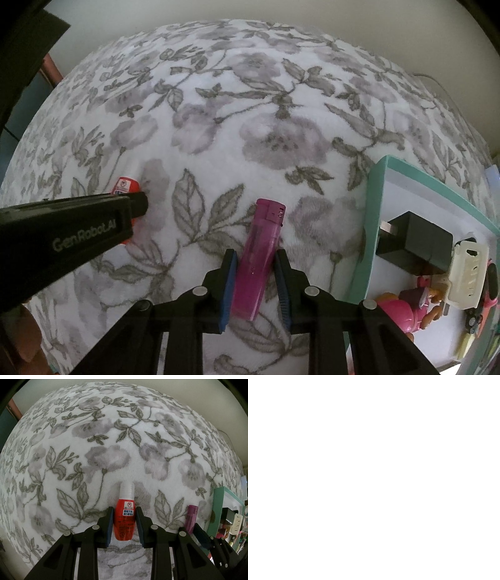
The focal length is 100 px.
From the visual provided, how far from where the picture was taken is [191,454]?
149mm

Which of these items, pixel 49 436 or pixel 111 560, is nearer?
pixel 111 560

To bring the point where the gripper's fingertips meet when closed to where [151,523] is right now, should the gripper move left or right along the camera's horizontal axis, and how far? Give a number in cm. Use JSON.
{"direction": "right", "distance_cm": 2.8}

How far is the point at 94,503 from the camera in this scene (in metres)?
0.126

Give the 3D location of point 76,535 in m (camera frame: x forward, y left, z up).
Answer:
(0.070, 0.043, -0.045)

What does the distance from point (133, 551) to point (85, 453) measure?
0.552 ft

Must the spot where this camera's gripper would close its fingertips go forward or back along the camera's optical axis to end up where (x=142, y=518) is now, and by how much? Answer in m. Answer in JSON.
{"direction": "back", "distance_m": 0.037}

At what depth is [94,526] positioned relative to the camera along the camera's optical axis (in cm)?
7.7

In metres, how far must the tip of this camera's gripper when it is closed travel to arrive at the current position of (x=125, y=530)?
0.034

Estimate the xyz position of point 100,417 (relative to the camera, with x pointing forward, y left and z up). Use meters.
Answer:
(0.153, 0.046, 0.136)

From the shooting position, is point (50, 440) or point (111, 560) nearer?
point (111, 560)

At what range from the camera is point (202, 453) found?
0.505ft

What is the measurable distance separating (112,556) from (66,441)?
0.682 ft

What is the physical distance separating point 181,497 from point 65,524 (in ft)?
0.614

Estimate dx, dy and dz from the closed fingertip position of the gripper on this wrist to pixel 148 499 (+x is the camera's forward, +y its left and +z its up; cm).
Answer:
(0.1, -3.5, 1.5)

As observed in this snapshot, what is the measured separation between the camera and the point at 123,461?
0.138 m

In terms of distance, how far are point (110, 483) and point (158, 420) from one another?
0.164 metres

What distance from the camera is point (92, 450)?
0.456ft

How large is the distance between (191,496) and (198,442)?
13.6 centimetres

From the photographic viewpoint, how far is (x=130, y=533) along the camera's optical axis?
104 millimetres

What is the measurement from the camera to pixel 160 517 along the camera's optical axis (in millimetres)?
128

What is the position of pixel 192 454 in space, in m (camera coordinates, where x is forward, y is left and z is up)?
(0.150, -0.142, 0.063)

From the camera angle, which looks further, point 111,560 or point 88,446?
point 88,446

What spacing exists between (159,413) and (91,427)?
157mm

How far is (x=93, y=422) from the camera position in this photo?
0.150 meters
